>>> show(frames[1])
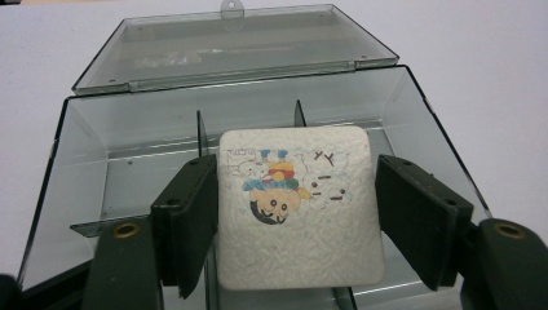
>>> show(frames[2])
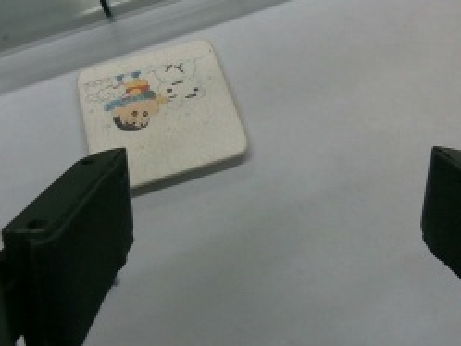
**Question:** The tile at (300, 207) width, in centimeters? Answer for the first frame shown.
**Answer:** 5 centimetres

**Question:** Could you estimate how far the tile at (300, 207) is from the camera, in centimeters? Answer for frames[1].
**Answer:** I'd say 9 centimetres.

